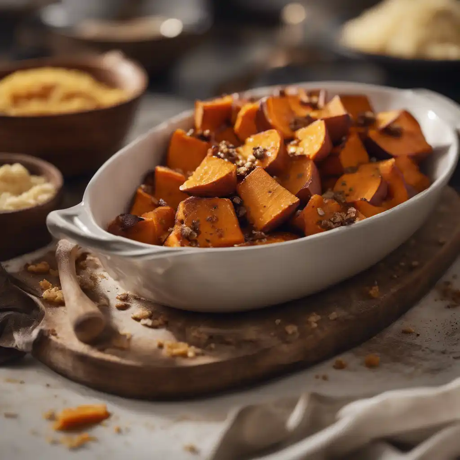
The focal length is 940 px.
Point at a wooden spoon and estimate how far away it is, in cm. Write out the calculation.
Location: (77, 298)
Edges: (60, 241), (92, 341)
Span in the image = √((92 - 60)² + (341 - 241)²) = 105 px
True span ≈ 7.4 cm
Distance from the camera = focal length × true span / span in the image = 940 × 7.4 / 105 = 66.2 cm
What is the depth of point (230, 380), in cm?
64.4
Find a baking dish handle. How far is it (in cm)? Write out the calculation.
Location: (94, 235)
Edges: (46, 217), (170, 254)
Span in the image = √((170 - 46)² + (254 - 217)²) = 129 px
True span ≈ 8.6 cm
Distance from the camera = focal length × true span / span in the image = 940 × 8.6 / 129 = 62.7 cm
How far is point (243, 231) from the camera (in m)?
0.70
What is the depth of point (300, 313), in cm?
68.3
